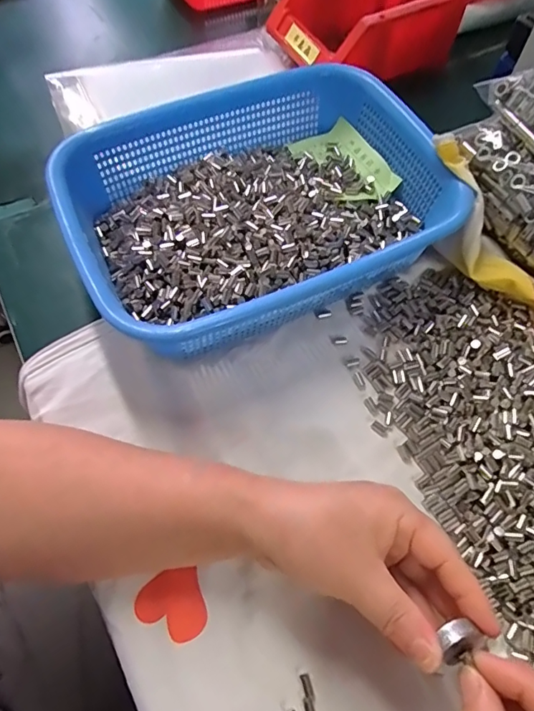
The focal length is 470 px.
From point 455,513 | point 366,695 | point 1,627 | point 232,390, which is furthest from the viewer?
point 1,627

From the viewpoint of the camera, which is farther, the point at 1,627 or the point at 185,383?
the point at 1,627

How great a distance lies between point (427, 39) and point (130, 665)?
1.919 ft

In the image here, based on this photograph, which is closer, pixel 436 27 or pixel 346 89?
pixel 346 89

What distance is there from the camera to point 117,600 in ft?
0.934

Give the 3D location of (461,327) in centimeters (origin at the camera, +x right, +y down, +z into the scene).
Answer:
(14.9, -2.2, 36.1)

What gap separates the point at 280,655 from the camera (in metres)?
0.273

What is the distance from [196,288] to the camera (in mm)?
343

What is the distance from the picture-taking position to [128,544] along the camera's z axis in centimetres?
25.3

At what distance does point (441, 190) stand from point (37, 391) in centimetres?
34.1

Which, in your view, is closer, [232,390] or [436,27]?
[232,390]

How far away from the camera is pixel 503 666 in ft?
0.686

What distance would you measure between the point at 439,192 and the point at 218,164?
18.4 centimetres

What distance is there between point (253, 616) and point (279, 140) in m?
0.392

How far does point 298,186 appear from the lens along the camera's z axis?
39.7 centimetres

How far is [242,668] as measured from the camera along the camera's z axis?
0.887 ft

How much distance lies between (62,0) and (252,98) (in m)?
0.417

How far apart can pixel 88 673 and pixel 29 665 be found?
4.7cm

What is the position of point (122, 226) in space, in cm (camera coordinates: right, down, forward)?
(-11.7, -10.4, 38.4)

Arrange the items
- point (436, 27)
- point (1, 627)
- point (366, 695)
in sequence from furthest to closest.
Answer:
point (436, 27)
point (1, 627)
point (366, 695)

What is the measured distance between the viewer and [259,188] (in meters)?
0.387

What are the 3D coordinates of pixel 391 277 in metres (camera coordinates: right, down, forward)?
(0.103, -0.065, 0.392)

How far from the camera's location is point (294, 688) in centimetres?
26.6
